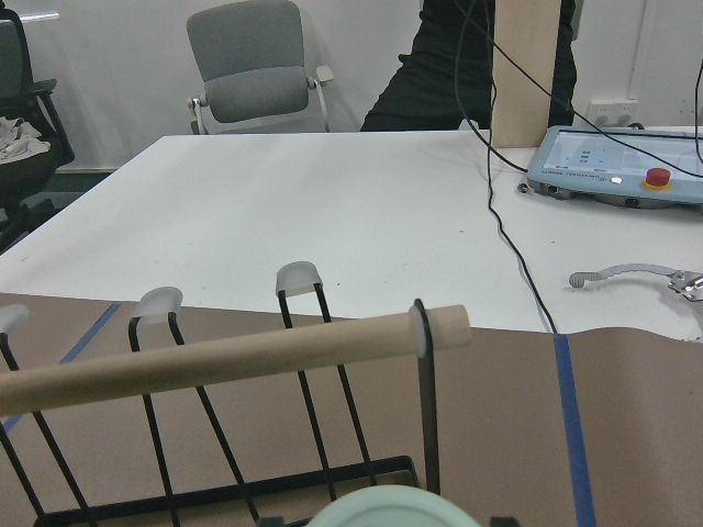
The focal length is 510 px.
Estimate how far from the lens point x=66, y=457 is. 13.8 inches
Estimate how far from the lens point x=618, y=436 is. 12.6 inches
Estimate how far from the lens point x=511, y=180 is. 32.8 inches
